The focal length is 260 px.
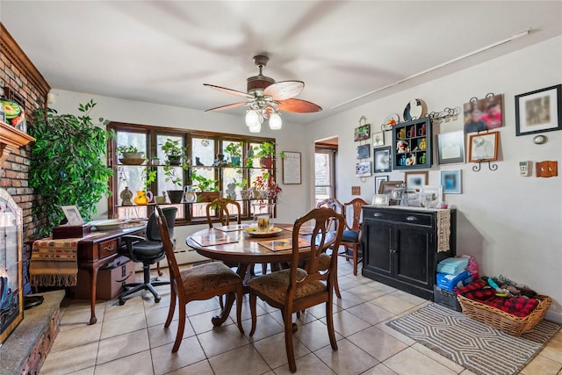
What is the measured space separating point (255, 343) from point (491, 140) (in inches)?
115

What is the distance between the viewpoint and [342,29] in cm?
202

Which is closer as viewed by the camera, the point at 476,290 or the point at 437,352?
the point at 437,352

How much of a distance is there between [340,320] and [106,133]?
316cm

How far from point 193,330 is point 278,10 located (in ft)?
8.37

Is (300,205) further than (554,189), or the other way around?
(300,205)

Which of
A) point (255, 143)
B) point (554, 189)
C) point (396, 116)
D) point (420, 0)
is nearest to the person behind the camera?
point (420, 0)

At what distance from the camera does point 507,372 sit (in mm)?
1668

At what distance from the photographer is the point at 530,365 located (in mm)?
1729

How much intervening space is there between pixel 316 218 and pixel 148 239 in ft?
6.38

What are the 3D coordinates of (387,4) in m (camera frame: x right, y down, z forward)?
(0.72, -1.23, 1.76)

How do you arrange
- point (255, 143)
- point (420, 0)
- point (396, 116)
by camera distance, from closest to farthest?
point (420, 0) < point (396, 116) < point (255, 143)

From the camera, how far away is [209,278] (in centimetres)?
201

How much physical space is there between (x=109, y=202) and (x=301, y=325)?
2983mm

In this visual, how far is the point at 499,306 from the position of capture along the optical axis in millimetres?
2195

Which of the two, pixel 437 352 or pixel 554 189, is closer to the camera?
pixel 437 352

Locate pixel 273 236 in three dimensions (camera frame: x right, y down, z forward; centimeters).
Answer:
(-7, 44, 231)

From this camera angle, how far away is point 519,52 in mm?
2426

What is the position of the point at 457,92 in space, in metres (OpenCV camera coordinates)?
(1.95, -1.05, 2.88)

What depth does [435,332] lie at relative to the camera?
83.7 inches

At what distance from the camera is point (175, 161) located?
12.5 ft

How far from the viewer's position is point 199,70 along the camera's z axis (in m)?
2.71

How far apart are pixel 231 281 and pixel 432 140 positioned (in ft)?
8.96
